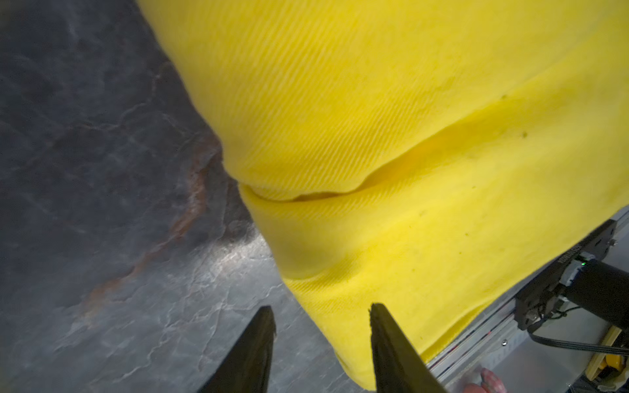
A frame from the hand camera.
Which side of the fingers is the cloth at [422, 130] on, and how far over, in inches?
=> Right by 1.4 inches
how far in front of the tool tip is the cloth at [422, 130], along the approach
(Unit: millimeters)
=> 12 millimeters
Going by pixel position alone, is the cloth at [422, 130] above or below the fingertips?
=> Above
